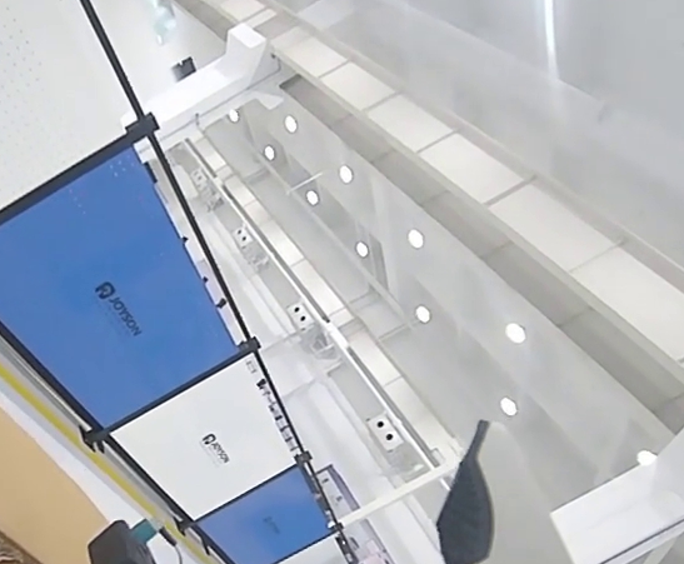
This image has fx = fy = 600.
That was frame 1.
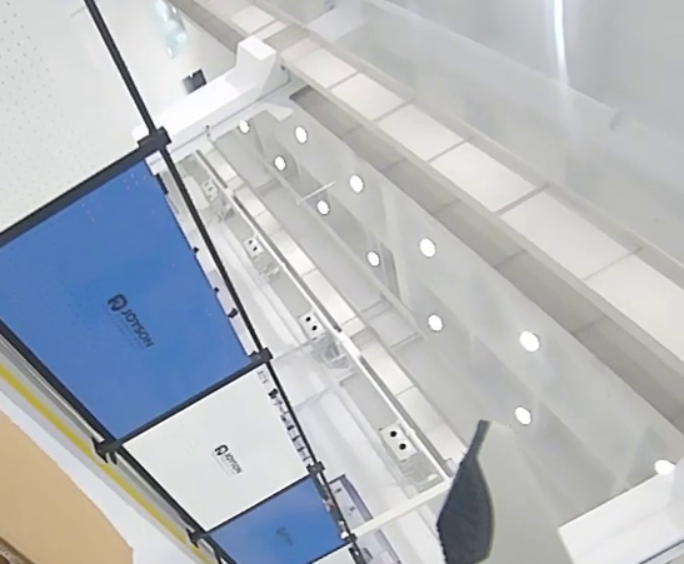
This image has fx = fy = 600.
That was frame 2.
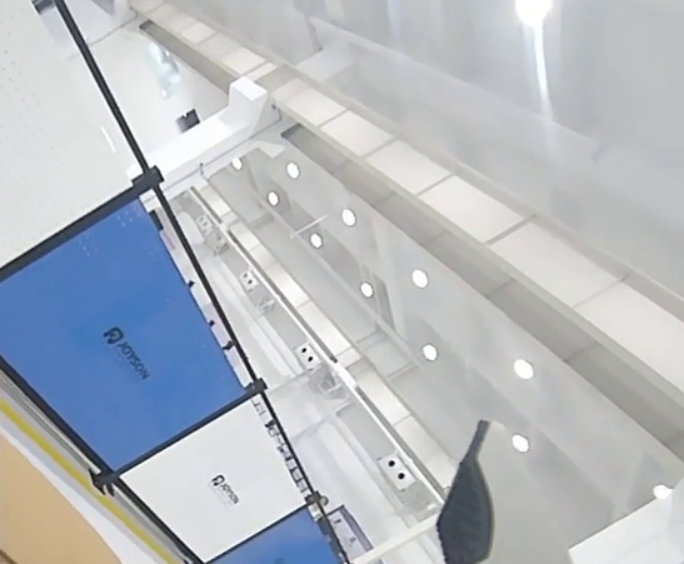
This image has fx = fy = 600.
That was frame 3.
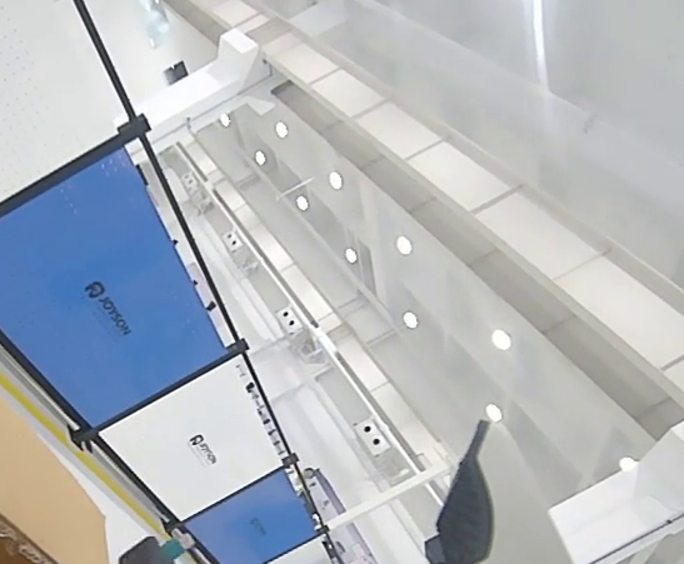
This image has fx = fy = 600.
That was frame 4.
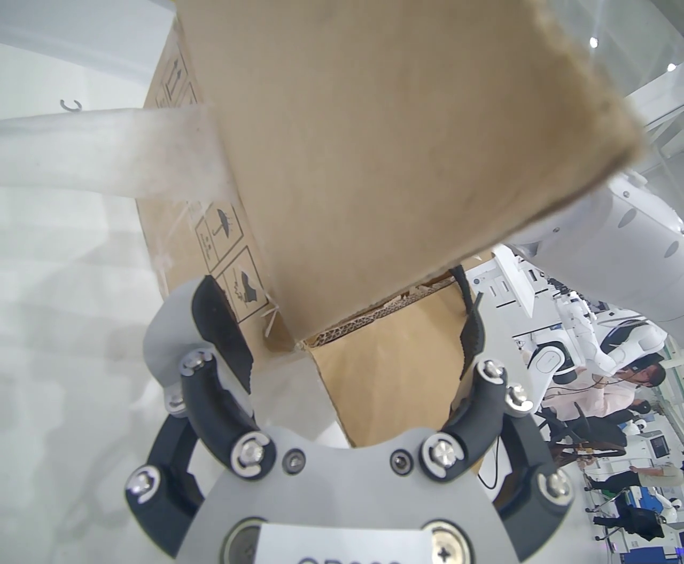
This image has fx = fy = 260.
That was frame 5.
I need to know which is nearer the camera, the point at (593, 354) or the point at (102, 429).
point at (102, 429)
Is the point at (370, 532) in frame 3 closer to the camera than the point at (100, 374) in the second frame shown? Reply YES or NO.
NO
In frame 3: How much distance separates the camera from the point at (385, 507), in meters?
6.71
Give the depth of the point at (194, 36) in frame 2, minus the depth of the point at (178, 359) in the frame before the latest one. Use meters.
5.56
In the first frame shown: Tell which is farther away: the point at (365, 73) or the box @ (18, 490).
point at (365, 73)
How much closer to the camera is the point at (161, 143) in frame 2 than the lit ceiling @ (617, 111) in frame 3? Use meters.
3.65
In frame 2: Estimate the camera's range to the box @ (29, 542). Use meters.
0.40
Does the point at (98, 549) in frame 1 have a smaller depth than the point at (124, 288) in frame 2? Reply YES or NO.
YES
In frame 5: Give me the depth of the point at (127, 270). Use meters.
0.22
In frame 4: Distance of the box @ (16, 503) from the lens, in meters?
0.43
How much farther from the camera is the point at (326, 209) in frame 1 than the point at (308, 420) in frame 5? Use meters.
8.42
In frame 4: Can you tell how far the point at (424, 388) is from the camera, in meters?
7.67
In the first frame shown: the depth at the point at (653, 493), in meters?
5.59
